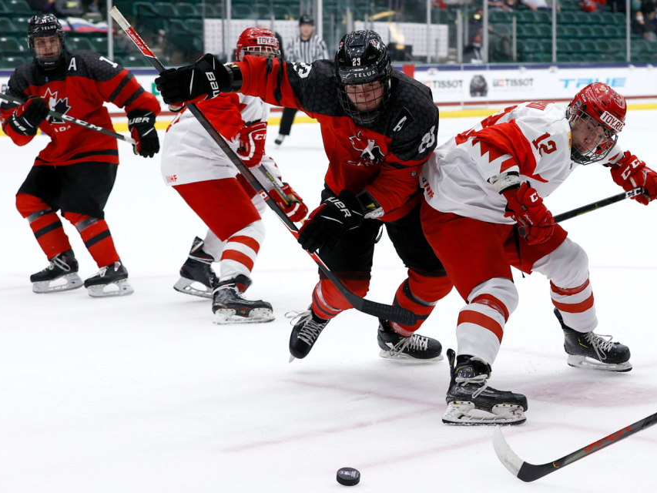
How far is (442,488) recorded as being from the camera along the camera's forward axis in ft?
11.1

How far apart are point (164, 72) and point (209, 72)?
0.12 meters

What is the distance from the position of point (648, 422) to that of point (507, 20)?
2558 centimetres

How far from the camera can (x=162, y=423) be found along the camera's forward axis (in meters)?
4.26

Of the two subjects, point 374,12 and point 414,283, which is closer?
point 414,283

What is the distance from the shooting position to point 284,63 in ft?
15.7

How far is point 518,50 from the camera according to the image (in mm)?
28432

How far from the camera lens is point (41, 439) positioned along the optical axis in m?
4.00

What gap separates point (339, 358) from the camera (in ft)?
18.3

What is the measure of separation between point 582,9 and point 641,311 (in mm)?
25268

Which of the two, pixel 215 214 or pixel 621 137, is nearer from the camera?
pixel 215 214

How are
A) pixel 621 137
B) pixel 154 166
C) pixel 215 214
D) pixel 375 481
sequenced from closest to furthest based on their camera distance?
pixel 375 481, pixel 215 214, pixel 154 166, pixel 621 137

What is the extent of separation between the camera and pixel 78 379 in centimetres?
506

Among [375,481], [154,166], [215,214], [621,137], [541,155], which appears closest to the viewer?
[375,481]

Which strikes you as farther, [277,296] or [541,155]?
[277,296]

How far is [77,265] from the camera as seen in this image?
783 centimetres

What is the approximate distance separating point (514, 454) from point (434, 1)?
23.6m

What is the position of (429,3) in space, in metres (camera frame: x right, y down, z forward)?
(1.53, -3.68, 26.38)

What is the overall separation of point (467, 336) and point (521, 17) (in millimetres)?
25340

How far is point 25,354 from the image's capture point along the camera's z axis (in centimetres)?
560

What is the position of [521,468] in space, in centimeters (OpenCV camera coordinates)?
(38, 44, 343)

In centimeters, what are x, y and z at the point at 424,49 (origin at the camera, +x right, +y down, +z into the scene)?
(144, -294, 2601)

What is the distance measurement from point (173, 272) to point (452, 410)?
4.32 metres
